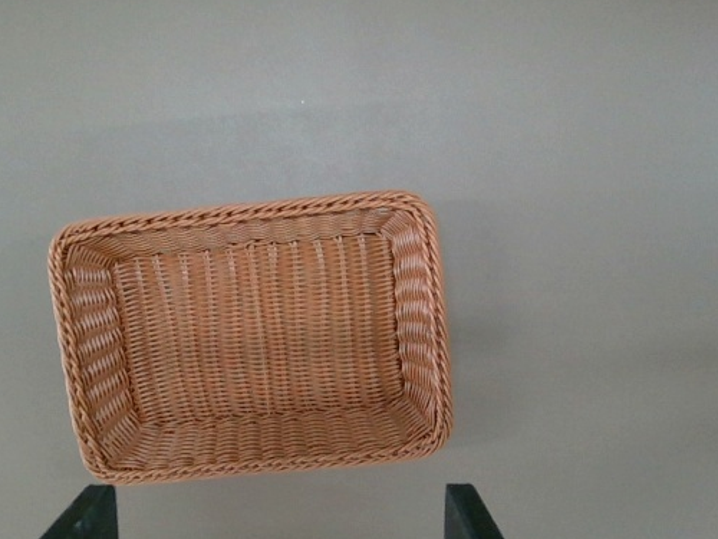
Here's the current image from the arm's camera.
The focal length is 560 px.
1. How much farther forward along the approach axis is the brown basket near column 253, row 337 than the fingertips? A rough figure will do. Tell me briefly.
15 inches from the fingertips.
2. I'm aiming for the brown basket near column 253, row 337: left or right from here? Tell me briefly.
Left, I think.
